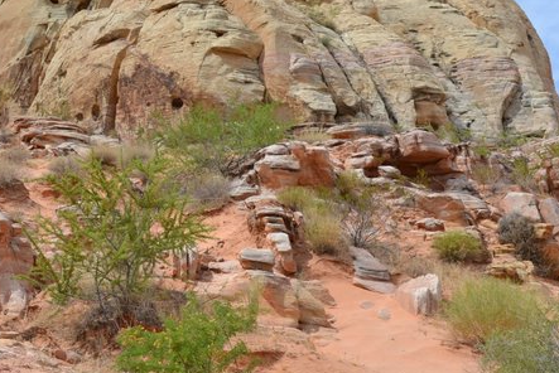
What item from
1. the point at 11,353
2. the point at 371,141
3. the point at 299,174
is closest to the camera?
the point at 11,353

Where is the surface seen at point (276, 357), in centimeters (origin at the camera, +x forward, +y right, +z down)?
(883, -4, 186)

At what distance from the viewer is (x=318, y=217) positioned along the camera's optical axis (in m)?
13.5

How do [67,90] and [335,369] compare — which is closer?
[335,369]

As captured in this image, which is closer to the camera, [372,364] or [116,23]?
[372,364]

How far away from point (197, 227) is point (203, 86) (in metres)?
11.2

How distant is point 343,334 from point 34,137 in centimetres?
1203

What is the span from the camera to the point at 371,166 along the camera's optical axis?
17.2 meters

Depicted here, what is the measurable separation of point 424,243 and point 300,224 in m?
2.69

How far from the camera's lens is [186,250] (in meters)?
11.1

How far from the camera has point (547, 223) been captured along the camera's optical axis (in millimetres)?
15681

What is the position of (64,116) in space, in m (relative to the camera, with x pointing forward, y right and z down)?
(24.01, -6.63, -2.17)

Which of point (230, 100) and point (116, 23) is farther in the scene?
point (116, 23)

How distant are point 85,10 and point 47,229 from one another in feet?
65.1

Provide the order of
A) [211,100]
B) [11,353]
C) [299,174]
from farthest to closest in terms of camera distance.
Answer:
[211,100]
[299,174]
[11,353]

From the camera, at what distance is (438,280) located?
1203 cm

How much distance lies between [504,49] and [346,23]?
5425 millimetres

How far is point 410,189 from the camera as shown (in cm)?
1644

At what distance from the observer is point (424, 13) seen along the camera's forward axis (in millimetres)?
28434

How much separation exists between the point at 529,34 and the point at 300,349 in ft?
81.2

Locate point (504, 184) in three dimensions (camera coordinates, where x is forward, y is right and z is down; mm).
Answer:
(18217, 4862, -59)

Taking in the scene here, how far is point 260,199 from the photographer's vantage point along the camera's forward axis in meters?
13.4

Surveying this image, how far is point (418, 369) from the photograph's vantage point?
28.8 ft
